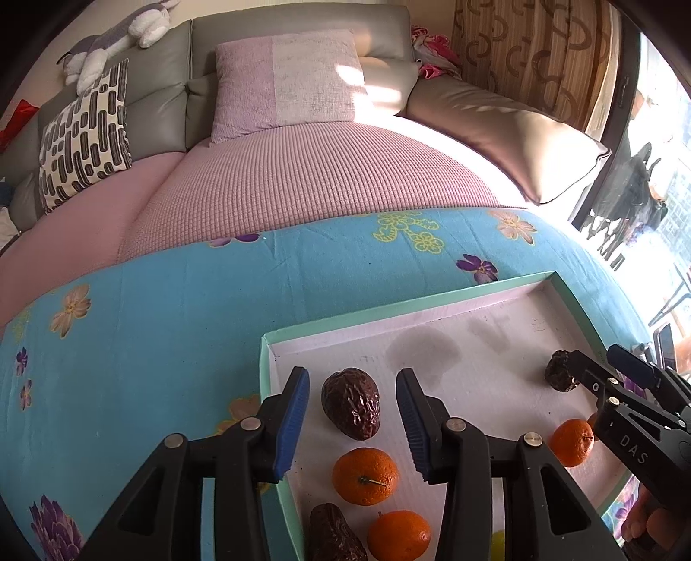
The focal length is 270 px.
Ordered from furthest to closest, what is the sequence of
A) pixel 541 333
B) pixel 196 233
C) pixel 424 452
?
pixel 196 233 > pixel 541 333 > pixel 424 452

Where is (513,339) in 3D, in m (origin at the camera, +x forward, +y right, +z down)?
(0.203, 0.145, 0.031)

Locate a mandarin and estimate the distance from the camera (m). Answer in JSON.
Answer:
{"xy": [365, 476], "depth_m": 0.118}

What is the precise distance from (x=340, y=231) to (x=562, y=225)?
0.397 meters

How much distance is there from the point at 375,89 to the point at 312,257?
693mm

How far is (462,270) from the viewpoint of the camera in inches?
9.87

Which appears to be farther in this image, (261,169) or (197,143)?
(197,143)

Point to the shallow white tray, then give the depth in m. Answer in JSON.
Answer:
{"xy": [475, 294], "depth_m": 0.203}

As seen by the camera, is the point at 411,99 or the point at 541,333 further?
the point at 411,99

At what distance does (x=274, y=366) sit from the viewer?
0.574ft

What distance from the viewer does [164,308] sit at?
0.675 feet

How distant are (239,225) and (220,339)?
0.547 ft

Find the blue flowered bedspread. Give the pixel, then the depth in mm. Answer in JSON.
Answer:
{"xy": [151, 324], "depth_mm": 195}

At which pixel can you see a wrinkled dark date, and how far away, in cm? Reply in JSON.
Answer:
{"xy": [351, 404], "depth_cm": 14.3}

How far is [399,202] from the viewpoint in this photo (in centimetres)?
34.4

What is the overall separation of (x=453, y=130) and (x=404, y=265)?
547mm

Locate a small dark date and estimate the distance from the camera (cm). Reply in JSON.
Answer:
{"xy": [557, 371], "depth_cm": 15.9}

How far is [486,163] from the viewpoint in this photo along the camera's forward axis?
430mm

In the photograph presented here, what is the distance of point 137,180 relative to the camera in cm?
42.8

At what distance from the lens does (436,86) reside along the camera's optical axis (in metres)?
0.598

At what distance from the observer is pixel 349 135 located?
447 mm

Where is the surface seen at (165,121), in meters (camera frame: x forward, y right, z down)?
(0.508, -0.558, -0.552)
